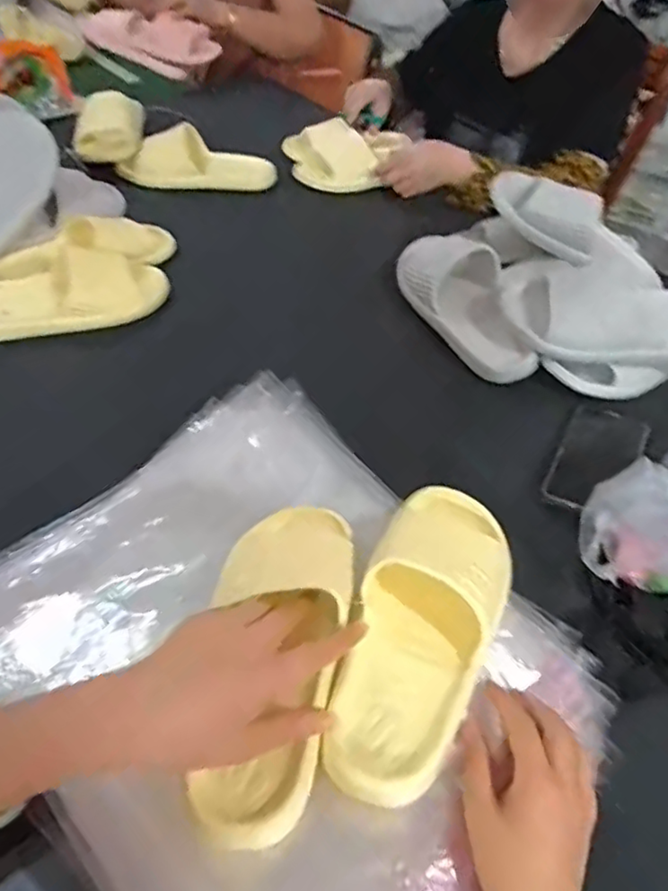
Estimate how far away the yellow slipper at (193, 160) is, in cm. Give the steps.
Opposite edges: (115, 165), (276, 169)
True size across the view ≈ 26.6 cm
Size in the image = √((276 - 115)² + (169 - 165)²) = 161 px
Focal length ≈ 600 px
Distance = focal length · true size / size in the image = 600 · 26.6 / 161 = 99.1 cm
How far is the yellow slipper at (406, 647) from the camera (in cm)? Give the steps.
Opposite edges: (470, 497), (357, 800)
True size across the view ≈ 23.7 cm
Size in the image = √((470 - 357)² + (800 - 497)²) = 323 px
Distance = focal length · true size / size in the image = 600 · 23.7 / 323 = 44.0 cm
